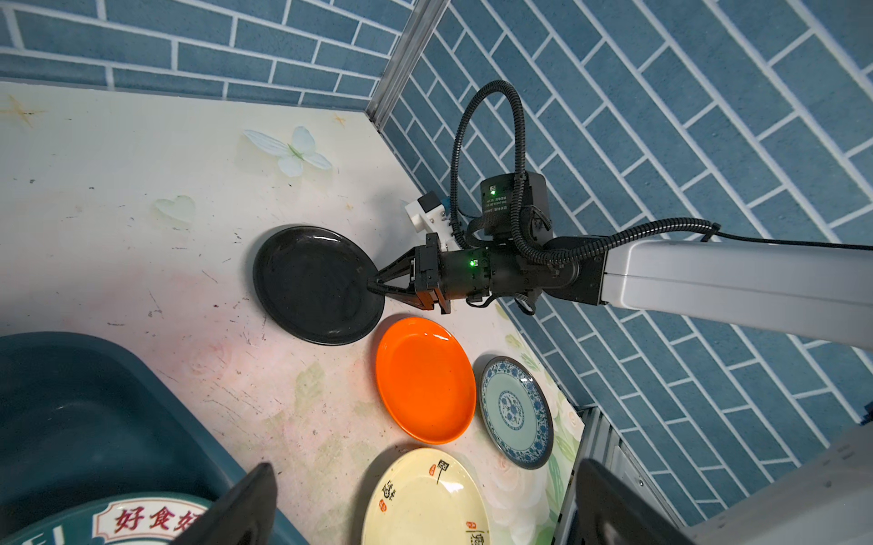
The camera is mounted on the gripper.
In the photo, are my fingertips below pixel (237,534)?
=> no
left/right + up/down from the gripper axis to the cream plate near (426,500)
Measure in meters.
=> right 0.005m, then down 0.242m
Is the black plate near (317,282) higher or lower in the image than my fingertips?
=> higher
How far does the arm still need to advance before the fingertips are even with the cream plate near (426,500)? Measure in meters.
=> 0.142m
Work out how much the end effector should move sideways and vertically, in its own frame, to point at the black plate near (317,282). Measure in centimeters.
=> left 12.5cm, then down 6.1cm
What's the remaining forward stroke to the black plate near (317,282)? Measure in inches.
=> 10.8in
